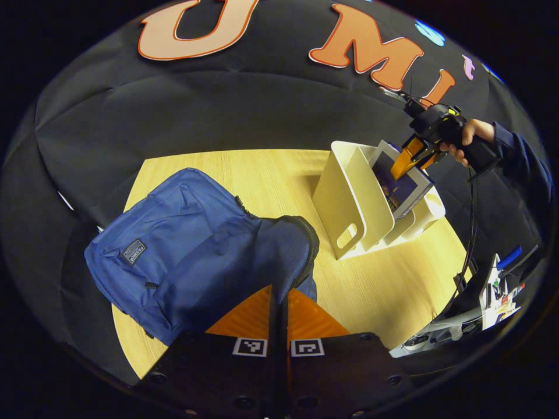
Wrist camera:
Give an estimate of the distance between the spot at pixel (201, 276) and the blue fabric schoolbag at (183, 244). Answer in mm. No need to be exact. -> 67
Measure how much further back the spot at pixel (272, 145) is relative to the spot at pixel (197, 198). Answer in mm. No need to be exact. -> 284
Of the two, the spot at pixel (380, 165) and the spot at pixel (201, 276), which one is farther back? -> spot at pixel (380, 165)
For the blue fabric schoolbag at (183, 244) and the spot at pixel (323, 268), which is farther from the camera? -> spot at pixel (323, 268)
Camera-to-spot at pixel (333, 224) range? Answer in mm. No need to be exact. -> 408
